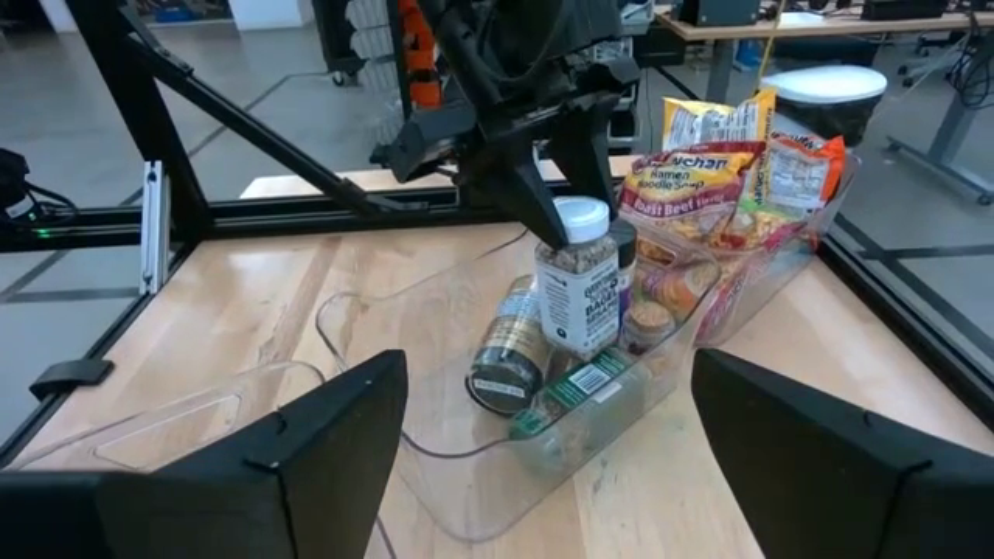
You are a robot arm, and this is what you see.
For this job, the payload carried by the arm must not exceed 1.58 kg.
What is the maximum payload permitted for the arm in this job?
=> 1.58 kg
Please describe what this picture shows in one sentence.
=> A black robotic gripper holds a white-lidded seasoning jar over a clear plastic bin containing other jars and food packets on a wooden tabletop, with another gripper's dark fingers in the foreground.
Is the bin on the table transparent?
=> Yes, it is transparent.
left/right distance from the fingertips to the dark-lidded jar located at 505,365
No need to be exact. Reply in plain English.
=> 7 mm left, roughly.
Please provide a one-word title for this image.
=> Groceries
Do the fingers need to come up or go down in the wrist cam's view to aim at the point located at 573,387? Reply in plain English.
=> The answer is down.
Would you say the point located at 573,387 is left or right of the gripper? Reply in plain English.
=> Pretty sure it's right.
